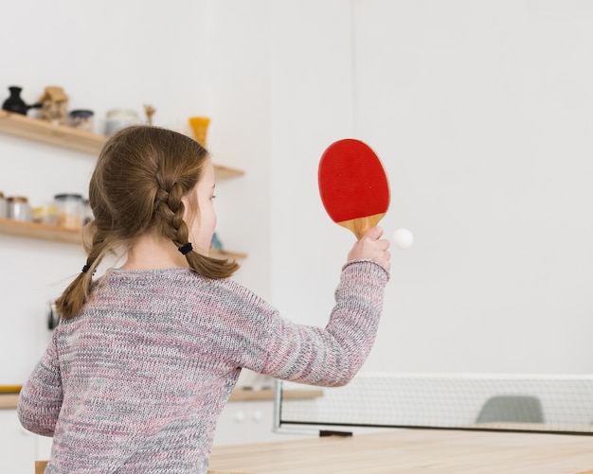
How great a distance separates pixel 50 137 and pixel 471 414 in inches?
100

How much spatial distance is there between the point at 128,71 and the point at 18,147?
845 mm

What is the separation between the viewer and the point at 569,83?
4.47 m

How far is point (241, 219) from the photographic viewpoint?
15.8 feet

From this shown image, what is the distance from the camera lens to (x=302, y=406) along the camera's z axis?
4.73m

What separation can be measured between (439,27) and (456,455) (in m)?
3.70

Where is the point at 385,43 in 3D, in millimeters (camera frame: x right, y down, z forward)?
(536, -1174, 5215)

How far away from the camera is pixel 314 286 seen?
487 centimetres

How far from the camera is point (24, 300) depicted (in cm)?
400

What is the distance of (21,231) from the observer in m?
3.87

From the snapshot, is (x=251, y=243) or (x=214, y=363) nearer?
(x=214, y=363)

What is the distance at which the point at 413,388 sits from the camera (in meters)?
4.48

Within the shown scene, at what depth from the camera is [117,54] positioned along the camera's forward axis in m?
4.61

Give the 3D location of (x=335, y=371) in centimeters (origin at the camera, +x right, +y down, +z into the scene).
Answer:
(6, 21, 136)

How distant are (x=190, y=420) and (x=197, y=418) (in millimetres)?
14

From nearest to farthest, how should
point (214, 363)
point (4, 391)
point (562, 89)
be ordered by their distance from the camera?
point (214, 363), point (4, 391), point (562, 89)

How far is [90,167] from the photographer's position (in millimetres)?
4418

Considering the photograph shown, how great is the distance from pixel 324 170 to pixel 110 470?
70 cm

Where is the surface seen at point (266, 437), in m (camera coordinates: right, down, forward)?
(-0.15, 1.01, 4.32)

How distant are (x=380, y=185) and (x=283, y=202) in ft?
10.4

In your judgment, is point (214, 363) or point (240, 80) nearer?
point (214, 363)

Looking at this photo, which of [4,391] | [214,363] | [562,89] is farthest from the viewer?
[562,89]
